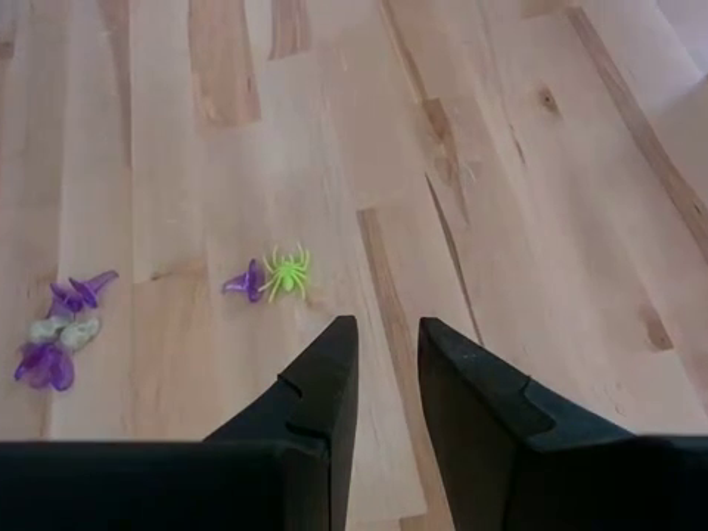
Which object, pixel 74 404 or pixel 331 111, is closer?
pixel 74 404

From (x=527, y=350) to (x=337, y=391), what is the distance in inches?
7.21

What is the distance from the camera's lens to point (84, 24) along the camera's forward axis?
35.6 centimetres

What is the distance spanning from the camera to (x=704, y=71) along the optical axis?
11.05 inches

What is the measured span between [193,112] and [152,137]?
3.1 cm

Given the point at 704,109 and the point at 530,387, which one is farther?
the point at 704,109

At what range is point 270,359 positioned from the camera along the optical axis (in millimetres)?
243

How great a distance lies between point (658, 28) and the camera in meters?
0.297

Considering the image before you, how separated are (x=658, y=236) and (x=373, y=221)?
5.81 inches

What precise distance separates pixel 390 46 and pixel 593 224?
17.2 cm

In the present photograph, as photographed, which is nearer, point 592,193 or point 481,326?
point 481,326

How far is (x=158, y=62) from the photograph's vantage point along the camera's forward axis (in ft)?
1.088

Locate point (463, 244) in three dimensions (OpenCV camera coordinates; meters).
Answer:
(0.058, -0.011, 0.255)

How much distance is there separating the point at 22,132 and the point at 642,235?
38.8cm

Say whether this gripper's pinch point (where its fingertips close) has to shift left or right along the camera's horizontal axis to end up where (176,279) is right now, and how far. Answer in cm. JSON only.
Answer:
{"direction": "left", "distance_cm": 10.9}

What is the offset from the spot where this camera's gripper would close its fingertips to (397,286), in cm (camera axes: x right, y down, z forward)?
(1.2, -0.7, 14.1)

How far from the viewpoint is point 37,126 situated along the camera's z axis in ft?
1.053

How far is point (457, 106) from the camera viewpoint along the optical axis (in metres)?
0.289

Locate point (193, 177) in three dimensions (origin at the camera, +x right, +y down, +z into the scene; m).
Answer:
(-0.097, -0.053, 0.290)

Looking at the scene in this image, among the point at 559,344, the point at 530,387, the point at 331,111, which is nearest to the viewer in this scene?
the point at 530,387

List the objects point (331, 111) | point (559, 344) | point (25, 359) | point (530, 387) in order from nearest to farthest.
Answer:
point (530, 387)
point (559, 344)
point (25, 359)
point (331, 111)

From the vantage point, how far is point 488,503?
0.070 m

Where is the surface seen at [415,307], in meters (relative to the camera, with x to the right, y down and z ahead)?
(0.031, 0.021, 0.245)

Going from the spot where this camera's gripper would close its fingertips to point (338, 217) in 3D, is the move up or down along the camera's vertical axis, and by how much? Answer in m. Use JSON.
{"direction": "up", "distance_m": 0.045}

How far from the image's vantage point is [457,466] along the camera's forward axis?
3.20 inches

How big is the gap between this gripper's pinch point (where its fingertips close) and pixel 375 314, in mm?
137

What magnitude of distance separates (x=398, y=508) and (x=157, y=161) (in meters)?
0.240
